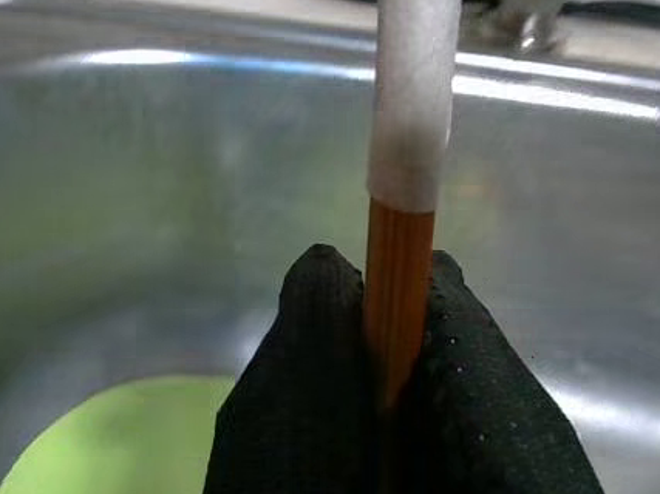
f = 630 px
- The spot at pixel column 269, row 27 — depth?
- I'd estimate 27.7 cm.
- What distance is there between the spot at pixel column 489, row 340 and the spot at pixel column 622, row 411?
- Roughly 29.9 cm in a straight line.
- For this image, determine the depth of the spot at pixel column 489, row 340.
- 7.2 cm.
- For the log: distance between the spot at pixel column 445, row 23 and the spot at pixel column 432, row 348?
- Best guess: 3.6 cm.
- Can you measure the spot at pixel column 518, row 439 to the spot at pixel column 269, row 27?
- My estimate is 25.0 cm.
- between the spot at pixel column 445, row 23 and the spot at pixel column 622, row 411 which is further from camera
- The spot at pixel column 622, row 411.
